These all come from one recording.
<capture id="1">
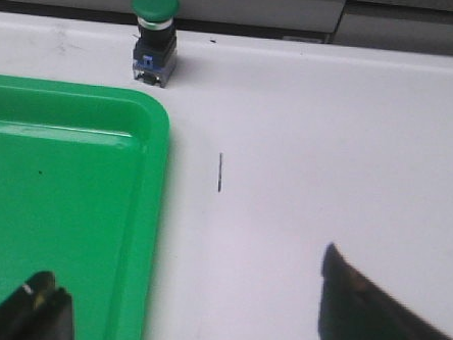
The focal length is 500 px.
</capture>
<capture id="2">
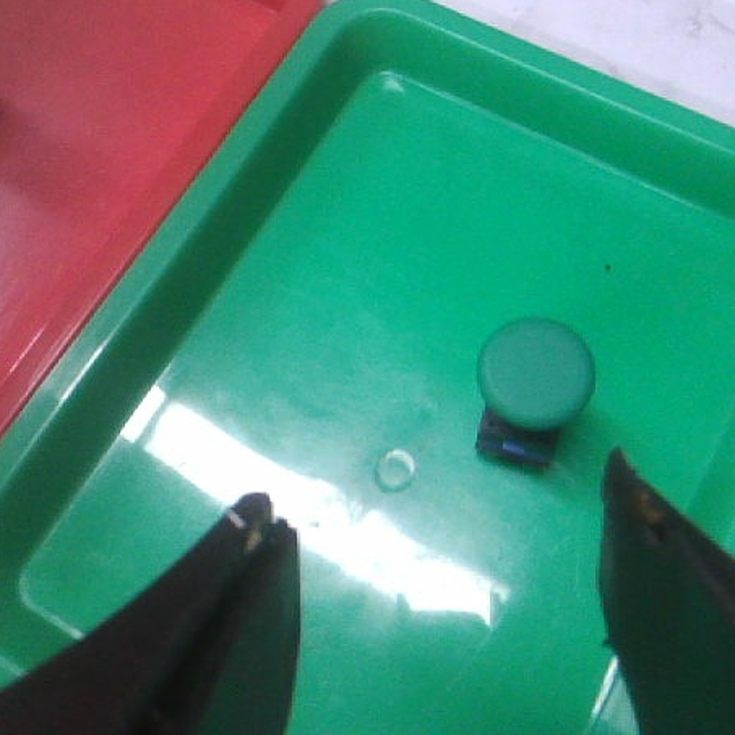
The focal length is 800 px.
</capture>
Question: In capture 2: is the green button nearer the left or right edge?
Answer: right

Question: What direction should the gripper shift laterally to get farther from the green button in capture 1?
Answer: right

